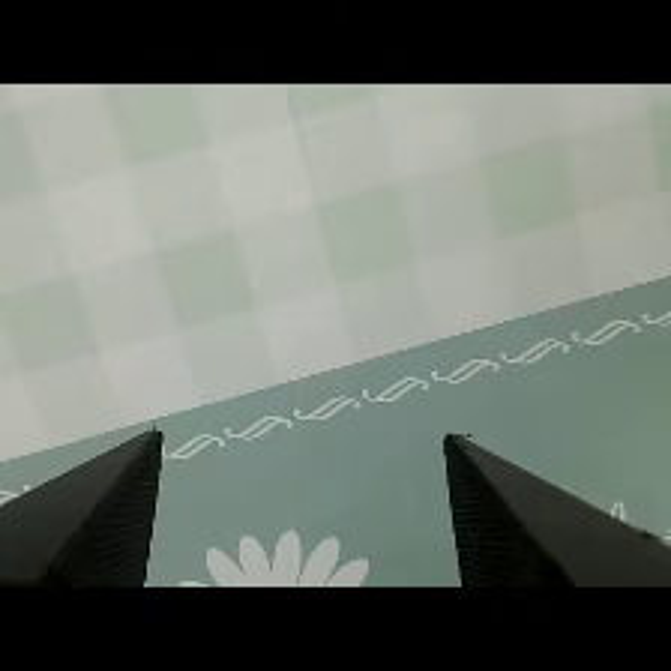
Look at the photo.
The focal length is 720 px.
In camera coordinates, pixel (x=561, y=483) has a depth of 14.4 in.
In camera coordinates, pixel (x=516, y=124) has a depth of 13.0 in.
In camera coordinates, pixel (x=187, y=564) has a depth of 14.5 in.
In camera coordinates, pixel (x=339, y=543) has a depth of 14.5 in.
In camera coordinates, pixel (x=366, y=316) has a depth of 13.6 in.
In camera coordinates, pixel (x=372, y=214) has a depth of 13.3 in.
